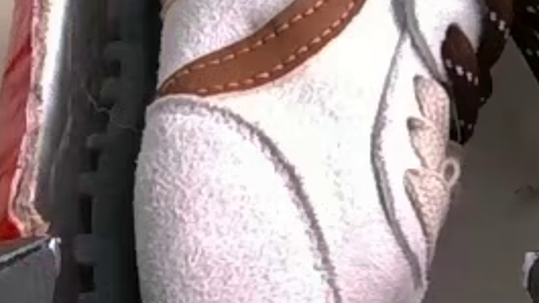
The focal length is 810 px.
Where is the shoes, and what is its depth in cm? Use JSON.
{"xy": [302, 153], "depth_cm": 11.5}
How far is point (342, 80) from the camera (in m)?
0.123
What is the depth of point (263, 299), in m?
0.104
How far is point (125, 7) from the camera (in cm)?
14.0
